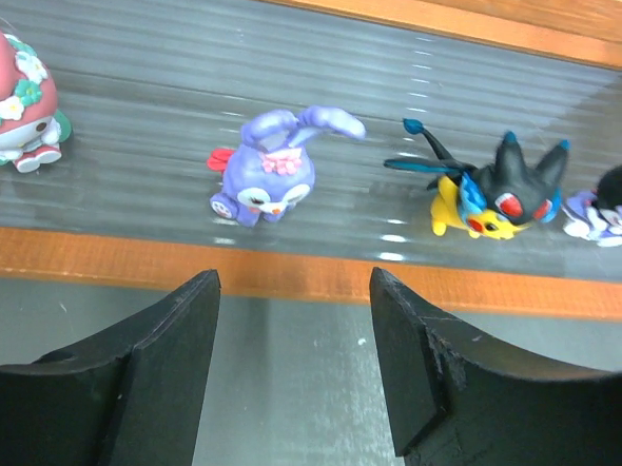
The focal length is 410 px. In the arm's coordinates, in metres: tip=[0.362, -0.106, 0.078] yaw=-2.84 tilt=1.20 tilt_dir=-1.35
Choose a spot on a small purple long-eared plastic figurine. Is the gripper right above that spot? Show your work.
Small purple long-eared plastic figurine: at (269, 173)
Where the gripper would land: (276, 296)
Offset right in the image ≈ -0.010 m
Offset up in the image ≈ 0.038 m
Image right, in the arm's axes = (cos(yaw), sin(yaw)) = (cos(-2.84), sin(-2.84)) = (-0.955, -0.297)
Image up, in the arm's axes = (-sin(yaw), cos(yaw)) = (0.297, -0.955)
Move = offset right · image right + offset up · image up = -0.010 · (-0.955, -0.297) + 0.038 · (0.297, -0.955) = (0.021, -0.033) m
Target = tip + move = (0.362, -0.106) + (0.021, -0.033) = (0.383, -0.139) m
Distance to move = √(0.021² + (-0.033)²) = 0.039 m
Lined up (within 0.02 m)? 0.039 ≥ 0.02, so no
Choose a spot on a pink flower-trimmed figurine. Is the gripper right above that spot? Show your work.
Pink flower-trimmed figurine: at (4, 115)
Where the gripper would land: (276, 296)
Offset right in the image ≈ -0.104 m
Offset up in the image ≈ 0.053 m
Image right, in the arm's axes = (cos(yaw), sin(yaw)) = (cos(-2.84), sin(-2.84)) = (-0.955, -0.297)
Image up, in the arm's axes = (-sin(yaw), cos(yaw)) = (0.297, -0.955)
Move = offset right · image right + offset up · image up = -0.104 · (-0.955, -0.297) + 0.053 · (0.297, -0.955) = (0.115, -0.020) m
Target = tip + move = (0.362, -0.106) + (0.115, -0.020) = (0.477, -0.126) m
Distance to move = √(0.115² + (-0.020)²) = 0.117 m
Lined up (within 0.02 m)? 0.117 ≥ 0.02, so no
